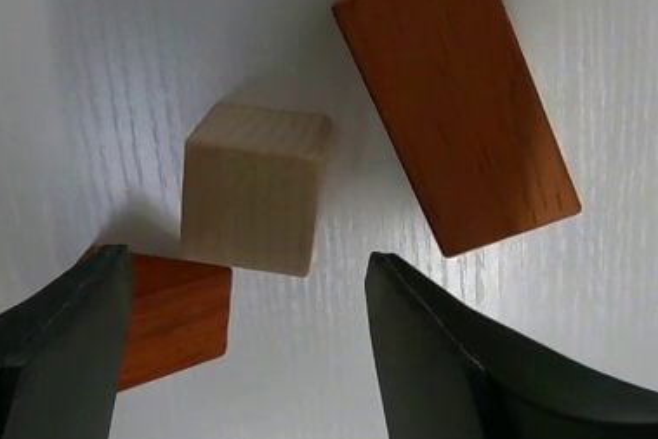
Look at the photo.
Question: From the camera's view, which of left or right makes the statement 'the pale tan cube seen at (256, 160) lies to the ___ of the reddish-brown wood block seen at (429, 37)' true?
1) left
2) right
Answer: 1) left

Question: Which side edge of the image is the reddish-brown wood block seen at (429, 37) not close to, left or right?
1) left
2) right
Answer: 1) left

